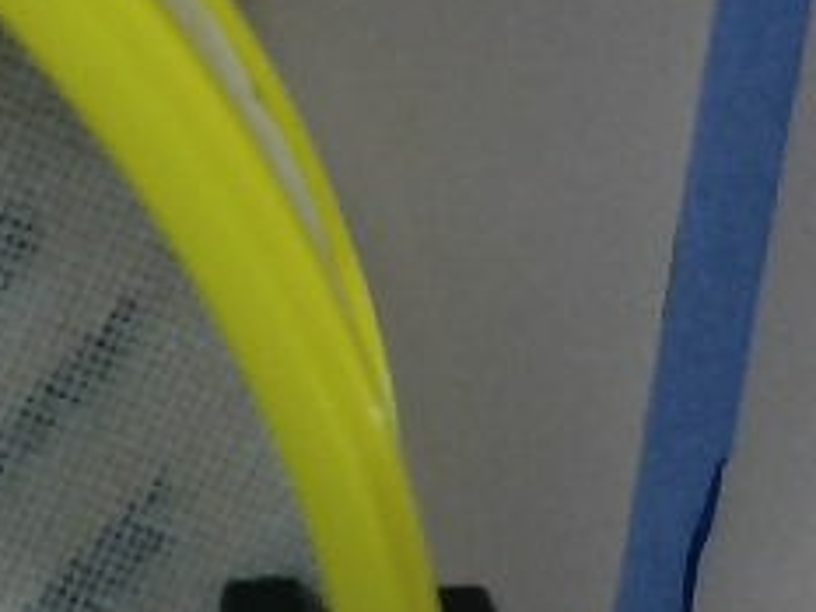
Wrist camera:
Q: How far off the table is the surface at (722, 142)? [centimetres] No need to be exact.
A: 0
